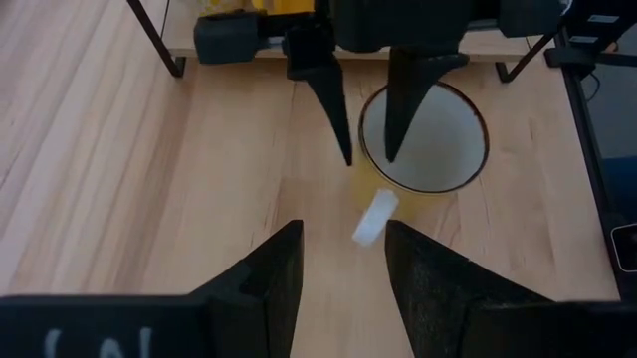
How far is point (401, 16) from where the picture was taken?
About 12.1 cm
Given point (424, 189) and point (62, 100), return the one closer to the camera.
Point (424, 189)
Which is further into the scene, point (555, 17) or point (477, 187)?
Point (477, 187)
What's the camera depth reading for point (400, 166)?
About 22.4 cm
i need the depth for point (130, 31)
About 40.0 cm
